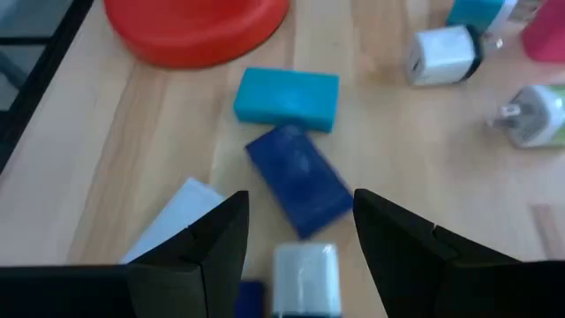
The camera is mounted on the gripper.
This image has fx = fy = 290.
Roughly how long would you say the dark blue block at (312, 194) is in meters?
0.060 m

With the gripper opened to 0.01 m, will the dark blue block at (312, 194) fit between the fingers? Reply YES or NO.
NO

From the camera, how far is the dark blue block at (312, 194) in meters?
0.148 m

